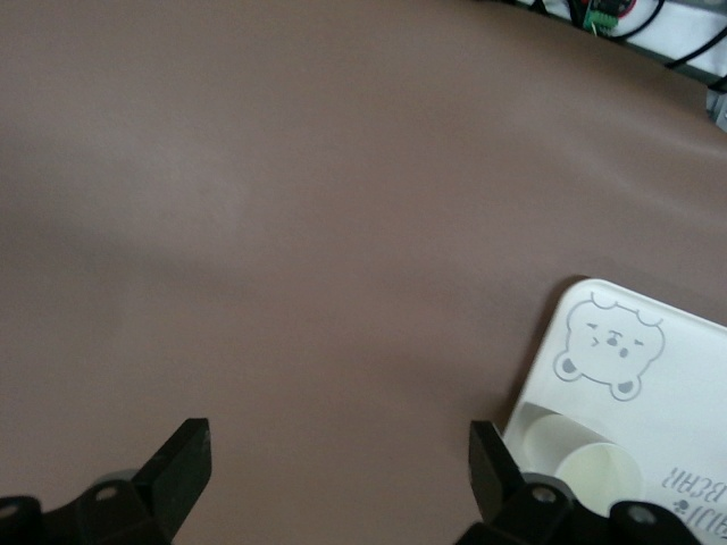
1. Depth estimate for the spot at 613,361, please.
Roughly 426 mm from the viewpoint.
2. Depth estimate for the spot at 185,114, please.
Roughly 390 mm from the viewpoint.
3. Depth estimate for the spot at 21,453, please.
Roughly 412 mm from the viewpoint.
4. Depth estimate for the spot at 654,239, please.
Roughly 419 mm from the viewpoint.
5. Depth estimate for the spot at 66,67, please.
Roughly 382 mm from the viewpoint.
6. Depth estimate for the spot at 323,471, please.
Roughly 426 mm from the viewpoint.
